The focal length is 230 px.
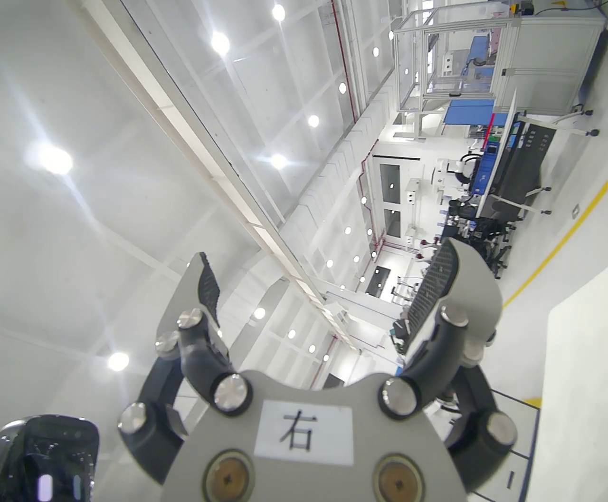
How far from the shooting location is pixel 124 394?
11.049 ft

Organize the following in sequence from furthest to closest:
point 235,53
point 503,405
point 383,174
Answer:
point 383,174 > point 235,53 > point 503,405

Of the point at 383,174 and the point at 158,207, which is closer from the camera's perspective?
the point at 158,207

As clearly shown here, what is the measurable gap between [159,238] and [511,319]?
16.832ft

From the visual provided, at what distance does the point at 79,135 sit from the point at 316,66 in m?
4.63

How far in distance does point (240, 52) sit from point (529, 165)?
4364mm

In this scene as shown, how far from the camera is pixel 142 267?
3296 mm

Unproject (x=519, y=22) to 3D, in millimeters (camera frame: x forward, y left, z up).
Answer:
(1734, -1957, 1971)

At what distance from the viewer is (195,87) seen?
10.339ft

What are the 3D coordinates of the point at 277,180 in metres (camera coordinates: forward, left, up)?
(4.764, 0.552, 1.253)

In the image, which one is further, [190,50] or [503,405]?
[190,50]

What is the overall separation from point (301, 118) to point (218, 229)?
9.924 feet

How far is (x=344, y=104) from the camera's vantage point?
6.02 m

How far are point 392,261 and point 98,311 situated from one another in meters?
8.14

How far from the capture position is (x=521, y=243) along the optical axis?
3.30m

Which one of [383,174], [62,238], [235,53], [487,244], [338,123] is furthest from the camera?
[383,174]

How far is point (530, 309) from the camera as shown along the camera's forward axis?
7.784ft

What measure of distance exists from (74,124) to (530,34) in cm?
474.1

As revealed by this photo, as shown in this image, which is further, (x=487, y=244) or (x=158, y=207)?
(x=487, y=244)

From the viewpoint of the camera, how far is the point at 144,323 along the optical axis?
11.351 ft

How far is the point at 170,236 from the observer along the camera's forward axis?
343.4 cm

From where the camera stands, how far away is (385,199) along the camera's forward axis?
27.773 feet

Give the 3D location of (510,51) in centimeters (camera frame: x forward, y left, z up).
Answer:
(195.1, -202.0, 184.1)
